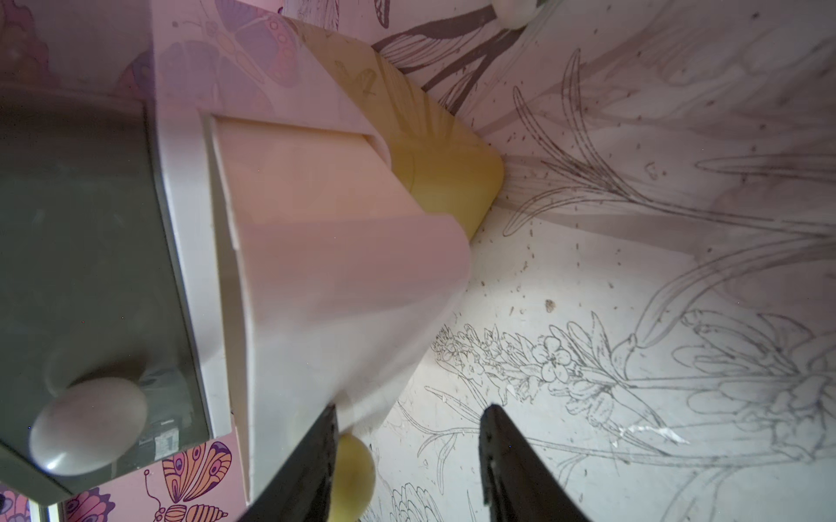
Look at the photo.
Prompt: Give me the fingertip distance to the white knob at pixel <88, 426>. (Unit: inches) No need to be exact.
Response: The gap is 4 inches.

